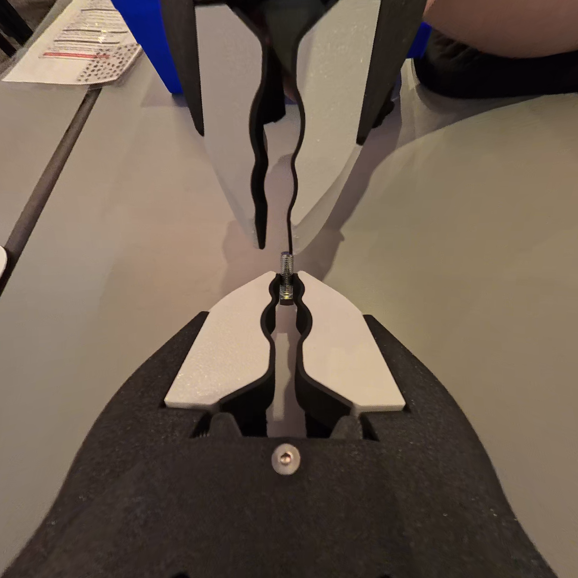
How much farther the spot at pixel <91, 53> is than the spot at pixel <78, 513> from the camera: 30.8cm.
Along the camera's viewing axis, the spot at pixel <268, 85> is 9.8cm out.
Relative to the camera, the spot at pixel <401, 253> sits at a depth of 19.9cm.
